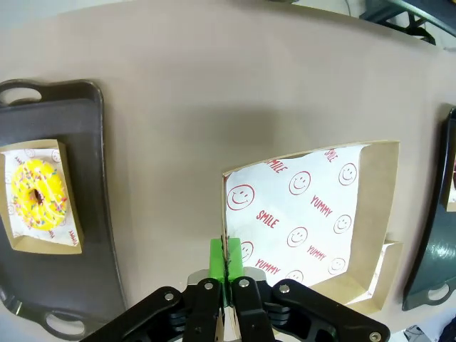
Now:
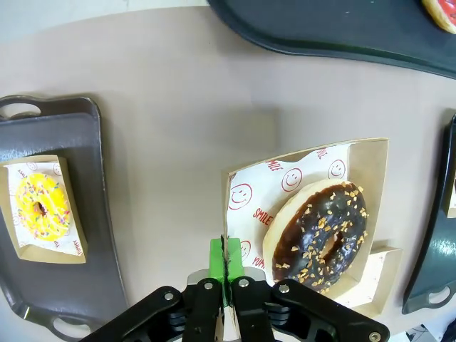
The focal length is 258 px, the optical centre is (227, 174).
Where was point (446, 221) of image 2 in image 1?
[445, 215]
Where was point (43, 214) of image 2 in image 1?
[39, 202]
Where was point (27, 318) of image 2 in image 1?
[19, 314]
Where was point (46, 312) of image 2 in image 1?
[39, 308]
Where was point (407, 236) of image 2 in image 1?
[407, 230]
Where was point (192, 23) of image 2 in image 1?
[197, 13]
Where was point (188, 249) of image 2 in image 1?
[188, 240]
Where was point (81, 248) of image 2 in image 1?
[77, 238]
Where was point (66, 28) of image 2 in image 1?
[71, 15]
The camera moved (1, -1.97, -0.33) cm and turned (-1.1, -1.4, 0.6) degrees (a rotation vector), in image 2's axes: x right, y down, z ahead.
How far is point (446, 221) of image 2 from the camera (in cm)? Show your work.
Match in image 1: (445, 215)
Lens distortion: too large to triangulate
Depth ≈ 33.8 cm
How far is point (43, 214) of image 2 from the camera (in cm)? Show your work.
Match in image 1: (39, 202)
Lens distortion: too large to triangulate
Depth ≈ 26.4 cm
